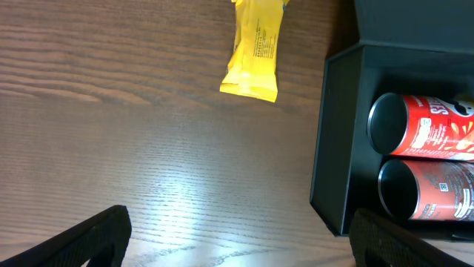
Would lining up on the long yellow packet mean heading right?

Yep.

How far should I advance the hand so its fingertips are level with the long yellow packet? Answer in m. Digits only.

0.194

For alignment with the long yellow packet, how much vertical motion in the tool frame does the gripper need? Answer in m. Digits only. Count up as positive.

0.007

